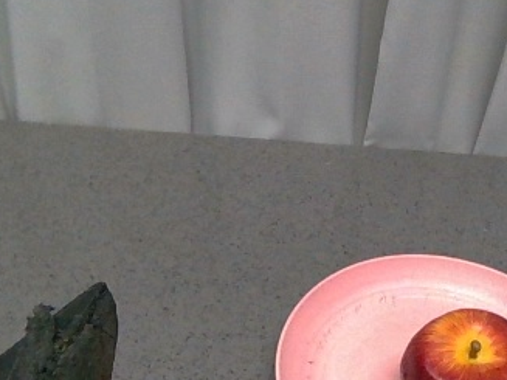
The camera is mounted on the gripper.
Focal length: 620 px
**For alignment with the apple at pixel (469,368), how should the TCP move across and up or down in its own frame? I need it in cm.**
8.1 to the right, 20.0 down

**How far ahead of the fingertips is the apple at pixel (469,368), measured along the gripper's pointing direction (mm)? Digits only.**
178

